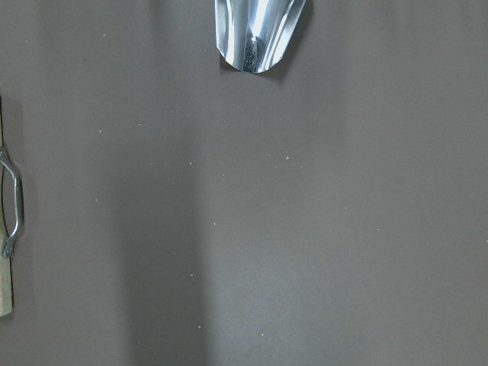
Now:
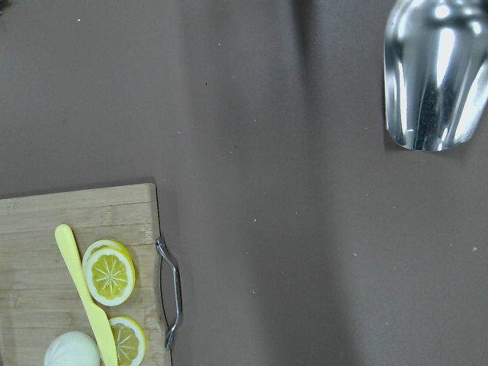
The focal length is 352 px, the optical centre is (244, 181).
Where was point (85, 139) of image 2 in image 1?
out of view
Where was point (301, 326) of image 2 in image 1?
[140, 230]
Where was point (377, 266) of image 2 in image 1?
[209, 174]
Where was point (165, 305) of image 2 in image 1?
[6, 215]
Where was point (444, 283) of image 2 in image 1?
[262, 187]
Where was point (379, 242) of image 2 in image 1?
[211, 152]
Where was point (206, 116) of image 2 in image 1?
[55, 27]
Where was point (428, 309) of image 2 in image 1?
[249, 210]
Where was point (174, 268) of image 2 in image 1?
[16, 178]
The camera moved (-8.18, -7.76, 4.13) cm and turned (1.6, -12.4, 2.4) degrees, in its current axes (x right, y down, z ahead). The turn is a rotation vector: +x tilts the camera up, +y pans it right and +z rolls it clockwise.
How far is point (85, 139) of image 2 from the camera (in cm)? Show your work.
Match in image 1: out of view, so can't triangulate
Depth by eye ≈ 41.2 cm
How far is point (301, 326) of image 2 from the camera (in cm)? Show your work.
Match in image 1: (140, 230)
Lens distortion: small
With the camera's turn undone = (140, 230) rotated by (-1.6, 12.4, -2.4) degrees = (221, 241)
Parallax in y = 241 - 326 = -85 px
Pixels from centre = 241 - 181 = 60 px
Depth = (focal length * move down - pixels from centre * move ahead) / parallax = (352 * (-7.76) - 60 * 4.13) / (-85) = (-2731.52 - 247.8) / (-85) = -2979.32 / (-85) = 35.1 cm
